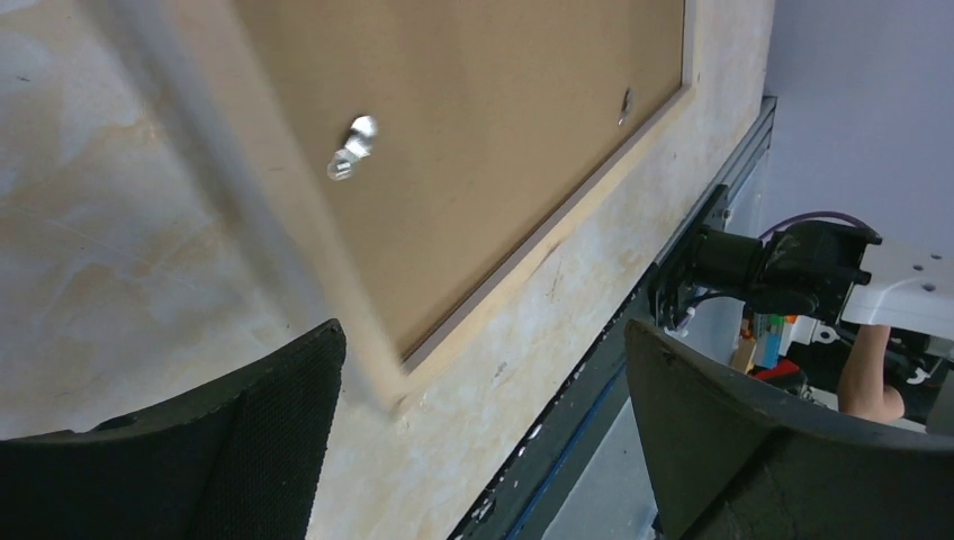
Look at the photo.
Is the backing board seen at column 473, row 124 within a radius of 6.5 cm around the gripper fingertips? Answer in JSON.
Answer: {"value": false}
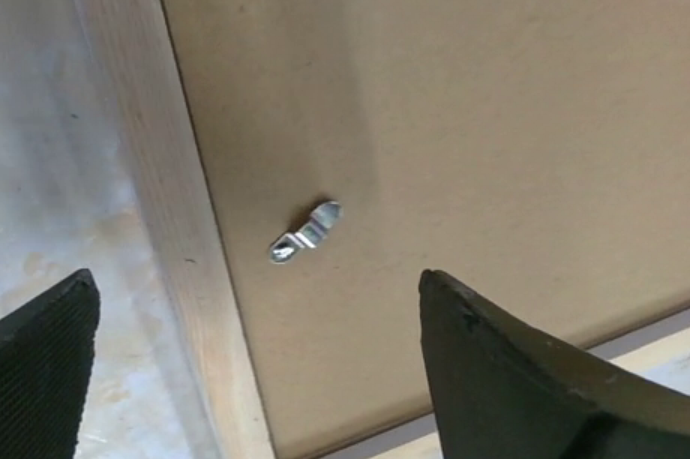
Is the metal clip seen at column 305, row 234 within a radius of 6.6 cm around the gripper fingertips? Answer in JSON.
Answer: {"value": true}
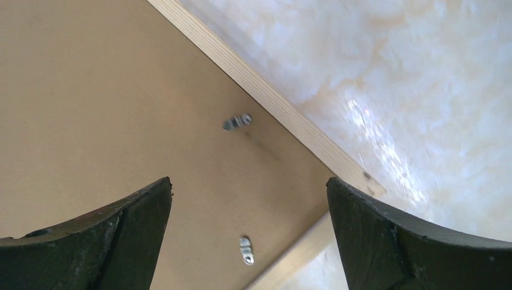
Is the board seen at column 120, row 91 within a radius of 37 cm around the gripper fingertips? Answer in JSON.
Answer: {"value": true}
